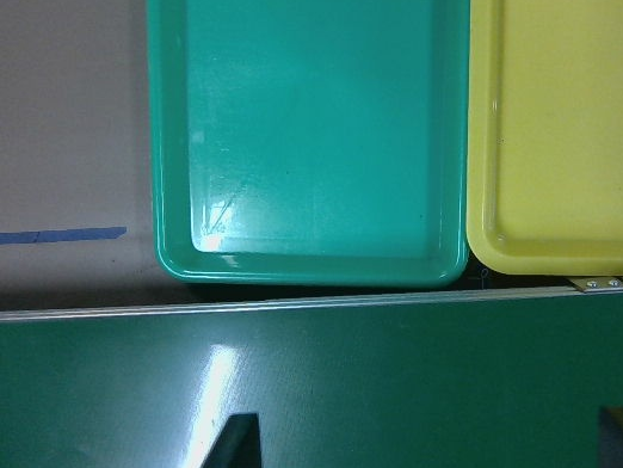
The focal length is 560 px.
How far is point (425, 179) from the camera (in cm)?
45.3
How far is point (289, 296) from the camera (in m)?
0.47
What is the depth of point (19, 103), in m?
0.47
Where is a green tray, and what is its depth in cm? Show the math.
Position in the image: (308, 55)
Endpoints: (152, 110), (466, 110)
Size in pixels = 466 - 152 = 314 px
Actual size: about 24.8 cm
Distance = focal length * actual size / size in pixels = 560 * 24.8 / 314 = 44.2 cm
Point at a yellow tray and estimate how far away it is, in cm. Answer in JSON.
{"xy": [616, 108], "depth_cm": 43.8}
